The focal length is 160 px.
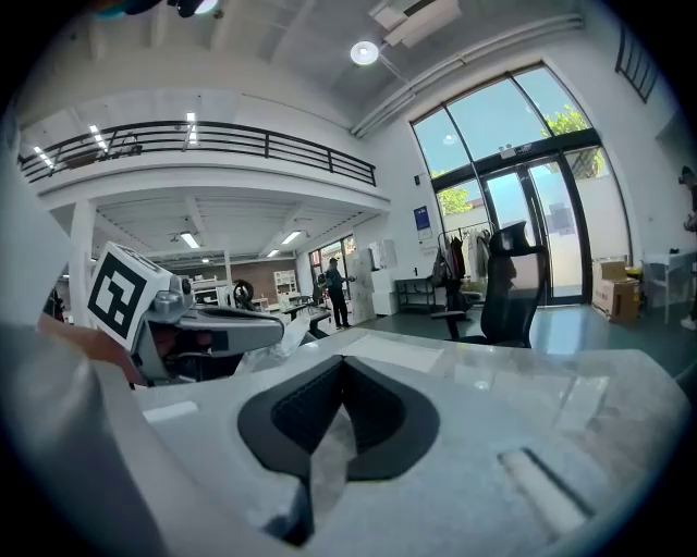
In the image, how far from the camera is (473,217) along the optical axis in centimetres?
252.0

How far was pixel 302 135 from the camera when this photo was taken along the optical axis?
2633mm

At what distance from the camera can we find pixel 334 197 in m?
2.71

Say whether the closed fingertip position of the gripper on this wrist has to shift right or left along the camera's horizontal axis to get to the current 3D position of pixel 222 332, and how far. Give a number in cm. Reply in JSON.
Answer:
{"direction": "left", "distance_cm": 10.4}

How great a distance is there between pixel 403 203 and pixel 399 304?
218.2 centimetres

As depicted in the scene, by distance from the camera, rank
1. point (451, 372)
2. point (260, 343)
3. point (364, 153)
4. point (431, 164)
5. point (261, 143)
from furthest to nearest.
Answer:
1. point (364, 153)
2. point (431, 164)
3. point (261, 143)
4. point (451, 372)
5. point (260, 343)

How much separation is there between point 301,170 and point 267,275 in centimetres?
387.2

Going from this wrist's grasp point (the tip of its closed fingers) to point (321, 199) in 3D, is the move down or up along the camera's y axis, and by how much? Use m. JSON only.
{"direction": "up", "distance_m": 1.348}

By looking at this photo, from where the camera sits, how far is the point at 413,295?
3.19 m

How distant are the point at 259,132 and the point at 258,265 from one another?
3978 millimetres

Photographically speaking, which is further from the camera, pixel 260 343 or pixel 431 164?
pixel 431 164

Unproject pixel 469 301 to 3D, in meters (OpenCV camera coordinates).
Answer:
(2.075, 0.453, 2.393)

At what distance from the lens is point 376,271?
3490mm

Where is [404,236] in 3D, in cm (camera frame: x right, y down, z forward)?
(123.9, -83.8, 340.4)

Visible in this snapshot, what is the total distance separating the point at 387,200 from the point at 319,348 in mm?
3738

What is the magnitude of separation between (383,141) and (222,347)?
15.949ft

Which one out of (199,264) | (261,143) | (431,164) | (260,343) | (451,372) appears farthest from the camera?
(199,264)

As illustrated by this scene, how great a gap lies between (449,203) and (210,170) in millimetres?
3974

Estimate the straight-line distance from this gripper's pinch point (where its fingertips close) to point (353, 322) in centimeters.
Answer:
398.3

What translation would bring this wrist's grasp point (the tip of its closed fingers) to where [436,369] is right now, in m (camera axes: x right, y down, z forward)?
(0.209, 0.161, 0.211)

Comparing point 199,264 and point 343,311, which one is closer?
point 343,311

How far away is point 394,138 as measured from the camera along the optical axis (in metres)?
3.20

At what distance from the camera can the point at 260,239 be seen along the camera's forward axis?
14.735 feet

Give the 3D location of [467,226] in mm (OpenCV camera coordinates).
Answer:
(2191, -883, 2542)

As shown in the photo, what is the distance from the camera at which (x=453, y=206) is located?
2.77 m

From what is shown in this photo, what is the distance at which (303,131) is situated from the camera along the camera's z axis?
8.749ft

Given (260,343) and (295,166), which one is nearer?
(260,343)
